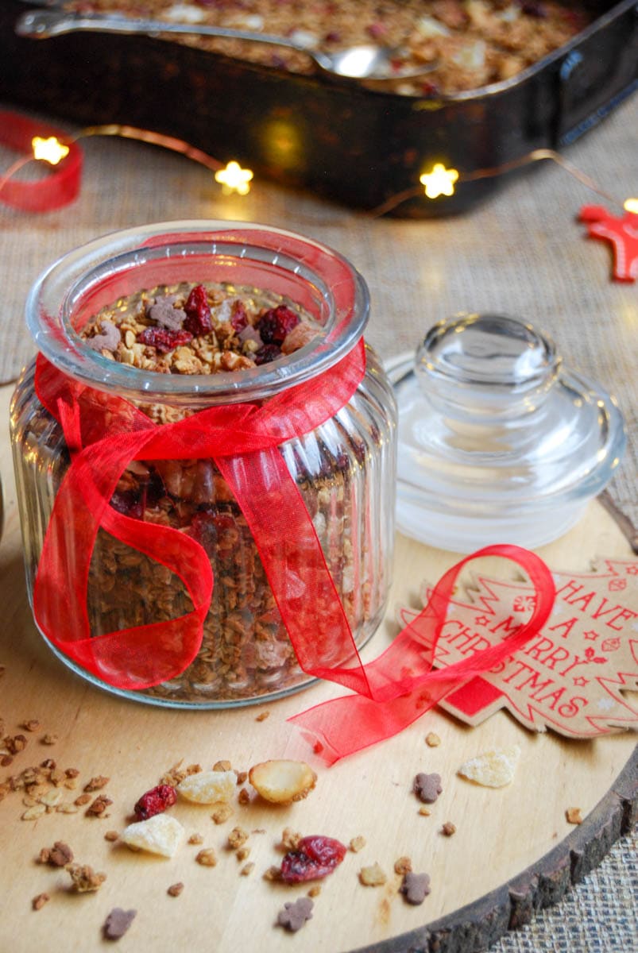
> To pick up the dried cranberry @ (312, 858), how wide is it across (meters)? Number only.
0.011
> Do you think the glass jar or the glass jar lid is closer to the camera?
glass jar
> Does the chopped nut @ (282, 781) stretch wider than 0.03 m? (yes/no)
No
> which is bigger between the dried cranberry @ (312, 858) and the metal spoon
metal spoon
